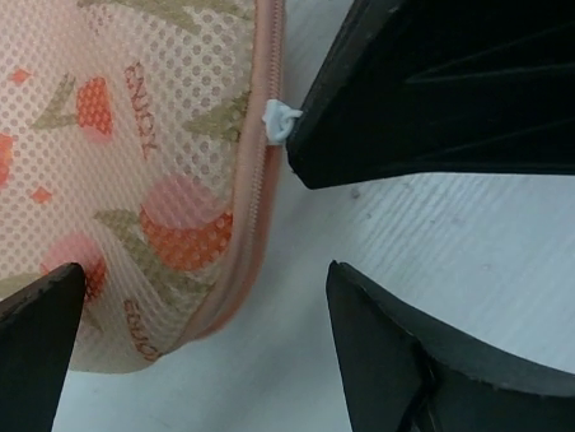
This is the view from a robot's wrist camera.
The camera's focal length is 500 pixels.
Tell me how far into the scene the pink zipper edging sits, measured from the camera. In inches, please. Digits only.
4.5
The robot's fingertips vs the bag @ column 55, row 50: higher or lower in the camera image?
lower
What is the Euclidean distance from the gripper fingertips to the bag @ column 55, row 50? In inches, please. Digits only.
3.2
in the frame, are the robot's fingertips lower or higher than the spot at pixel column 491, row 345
higher
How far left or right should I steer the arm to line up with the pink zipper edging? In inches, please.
right: 0.5
